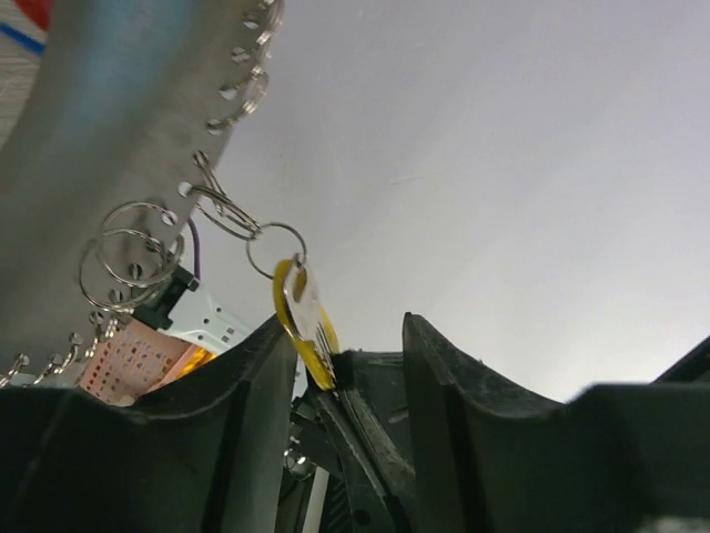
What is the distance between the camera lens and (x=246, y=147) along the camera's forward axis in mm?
698

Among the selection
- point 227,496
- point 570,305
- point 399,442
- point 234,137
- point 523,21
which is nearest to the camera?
point 227,496

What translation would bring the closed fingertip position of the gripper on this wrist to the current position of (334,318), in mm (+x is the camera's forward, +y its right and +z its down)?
(676, -37, 77)

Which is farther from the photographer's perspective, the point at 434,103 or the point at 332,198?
the point at 332,198

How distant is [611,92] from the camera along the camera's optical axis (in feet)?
2.000

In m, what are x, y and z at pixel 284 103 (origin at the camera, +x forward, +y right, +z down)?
(0.661, -0.108, -0.250)

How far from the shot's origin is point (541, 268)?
2.420 feet

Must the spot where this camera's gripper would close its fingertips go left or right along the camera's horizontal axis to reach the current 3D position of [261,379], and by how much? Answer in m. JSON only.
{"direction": "left", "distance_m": 0.017}

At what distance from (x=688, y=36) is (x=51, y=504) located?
2.565 feet

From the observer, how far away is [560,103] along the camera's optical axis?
623mm

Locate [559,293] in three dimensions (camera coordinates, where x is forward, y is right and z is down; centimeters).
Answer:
(75.5, 35.6, 4.4)

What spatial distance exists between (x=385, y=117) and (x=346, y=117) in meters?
0.059

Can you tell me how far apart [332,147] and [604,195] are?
0.432m

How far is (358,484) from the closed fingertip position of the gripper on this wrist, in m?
0.068

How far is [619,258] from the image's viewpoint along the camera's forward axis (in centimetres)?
71.6

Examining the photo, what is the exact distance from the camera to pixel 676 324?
758 mm

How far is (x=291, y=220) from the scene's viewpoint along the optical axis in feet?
2.449

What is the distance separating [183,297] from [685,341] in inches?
33.03

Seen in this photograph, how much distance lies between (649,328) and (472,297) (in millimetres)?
320

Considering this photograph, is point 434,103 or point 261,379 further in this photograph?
point 434,103

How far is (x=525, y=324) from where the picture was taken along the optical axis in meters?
0.789

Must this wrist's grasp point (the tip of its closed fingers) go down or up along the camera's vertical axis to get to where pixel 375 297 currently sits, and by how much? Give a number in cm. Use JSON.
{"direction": "down", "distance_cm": 3.5}

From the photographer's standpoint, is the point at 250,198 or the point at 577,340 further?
the point at 577,340

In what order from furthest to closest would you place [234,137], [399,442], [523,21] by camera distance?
[234,137]
[523,21]
[399,442]

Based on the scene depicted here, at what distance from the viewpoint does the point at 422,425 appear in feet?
0.341

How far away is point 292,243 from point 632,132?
556mm

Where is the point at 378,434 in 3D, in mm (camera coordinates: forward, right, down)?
(148, 8, 57)
